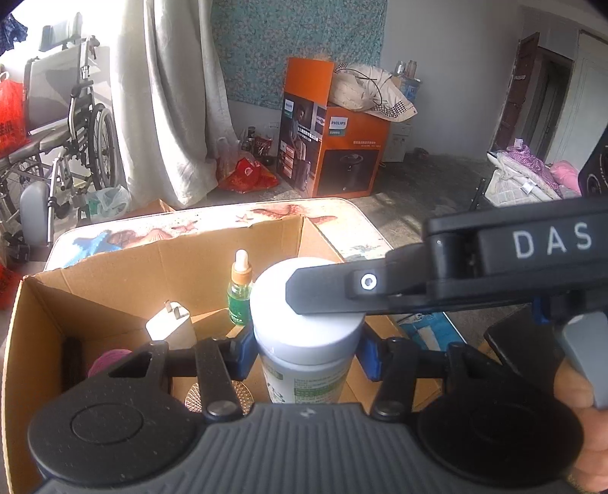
The range from the camera to the white charger at (x=171, y=329) is 0.247 metres.
From the open cardboard box at (x=114, y=281) to the white charger at (x=171, y=329) it is 0.082 metres.
Depth comparison of the open cardboard box at (x=114, y=281) and the green label at (x=304, y=376): the farther is the open cardboard box.
Weighing the surface at (x=393, y=146) against the green dropper bottle at (x=240, y=293) for camera distance, the nearer is the green dropper bottle at (x=240, y=293).
The green dropper bottle at (x=240, y=293) and the green label at (x=304, y=376) sit about 0.185 metres from each other.
Compared with the surface at (x=200, y=266), the surface at (x=298, y=39) is farther from the lens by 1.205 metres.
The camera sees the surface at (x=325, y=128) at a depth of 1.231 metres.
The distance from the surface at (x=199, y=357) to the surface at (x=220, y=192) is 1.464 metres.
